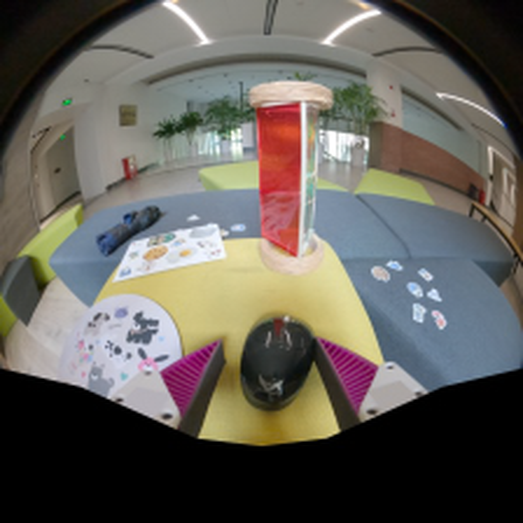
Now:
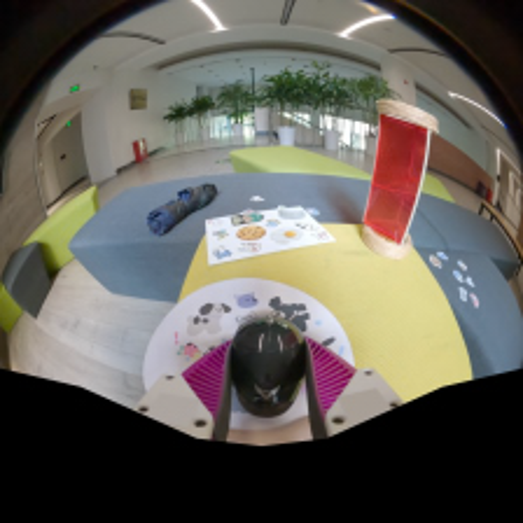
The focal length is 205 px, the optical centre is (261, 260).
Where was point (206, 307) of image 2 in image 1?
[97, 315]
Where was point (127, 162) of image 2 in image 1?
[117, 178]
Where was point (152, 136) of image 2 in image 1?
[142, 153]
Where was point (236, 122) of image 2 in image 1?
[224, 138]
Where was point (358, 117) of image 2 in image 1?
[342, 128]
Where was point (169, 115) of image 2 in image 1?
[158, 132]
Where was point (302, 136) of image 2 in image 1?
hidden
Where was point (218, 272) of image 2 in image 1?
[115, 288]
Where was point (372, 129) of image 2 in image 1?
[357, 140]
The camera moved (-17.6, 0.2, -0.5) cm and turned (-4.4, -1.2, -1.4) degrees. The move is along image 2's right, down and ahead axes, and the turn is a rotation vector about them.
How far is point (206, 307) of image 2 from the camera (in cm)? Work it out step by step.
In image 1: (97, 315)
Lens distortion: too large to triangulate
Estimated depth ≈ 23.7 cm
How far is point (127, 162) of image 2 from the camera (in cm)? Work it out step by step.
In image 1: (117, 178)
Lens distortion: too large to triangulate
Estimated depth ≈ 366.1 cm
